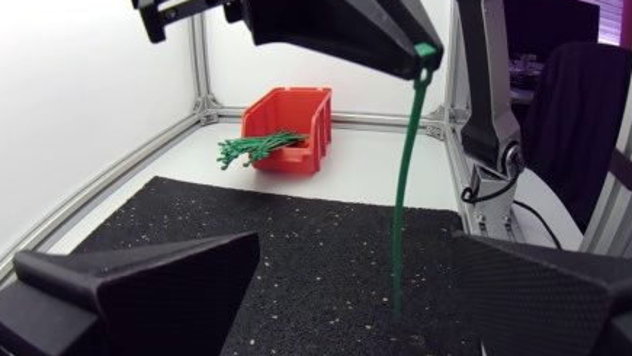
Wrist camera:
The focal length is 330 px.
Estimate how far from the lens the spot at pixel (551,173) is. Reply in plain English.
Approximately 34.9 inches.

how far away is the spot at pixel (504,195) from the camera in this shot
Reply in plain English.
I'd say 16.2 inches.

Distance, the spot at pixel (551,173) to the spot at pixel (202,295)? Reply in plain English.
It comes to 44.8 inches.

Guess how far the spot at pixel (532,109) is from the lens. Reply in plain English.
It's roughly 34.3 inches from the lens.

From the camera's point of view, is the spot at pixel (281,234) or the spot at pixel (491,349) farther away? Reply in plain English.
I think the spot at pixel (281,234).

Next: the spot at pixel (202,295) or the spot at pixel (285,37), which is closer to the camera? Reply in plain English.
The spot at pixel (202,295) is nearer.

